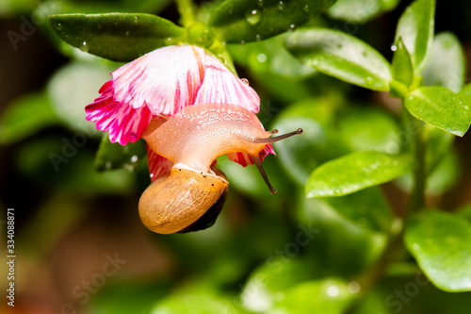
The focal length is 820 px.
[INFO] the green leaf located at [117, 33] end-to-end length: 2.0 cm.
[INFO] object width the green leaf located at [117, 33]: 0.7 cm.
[INFO] distance between the green leaf located at [117, 33] and the plant stem located at [418, 169]: 5.3 cm.
